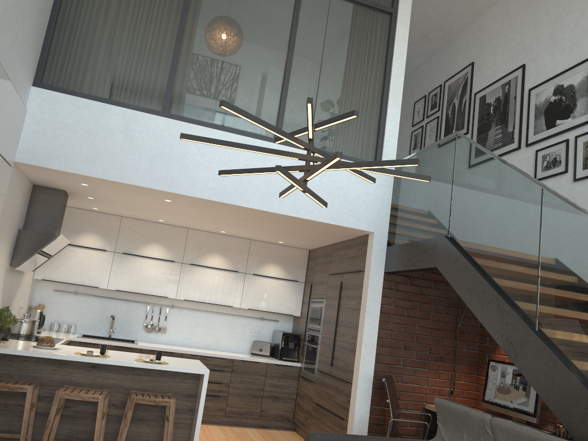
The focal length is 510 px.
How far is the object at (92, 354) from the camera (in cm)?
449.7
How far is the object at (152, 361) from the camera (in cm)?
460.6
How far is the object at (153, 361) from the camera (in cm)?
464.5
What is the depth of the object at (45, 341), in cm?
460.7
